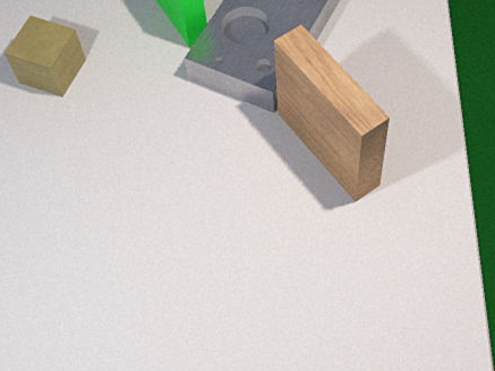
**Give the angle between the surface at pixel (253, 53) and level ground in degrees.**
0

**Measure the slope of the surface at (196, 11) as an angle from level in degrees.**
90

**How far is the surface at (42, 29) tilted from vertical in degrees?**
90

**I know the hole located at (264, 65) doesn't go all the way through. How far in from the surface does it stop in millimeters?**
8

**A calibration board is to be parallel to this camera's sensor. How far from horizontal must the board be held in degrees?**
29

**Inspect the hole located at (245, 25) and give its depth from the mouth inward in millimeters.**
13

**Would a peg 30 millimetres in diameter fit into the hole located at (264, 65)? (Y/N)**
N.

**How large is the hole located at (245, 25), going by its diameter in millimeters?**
45

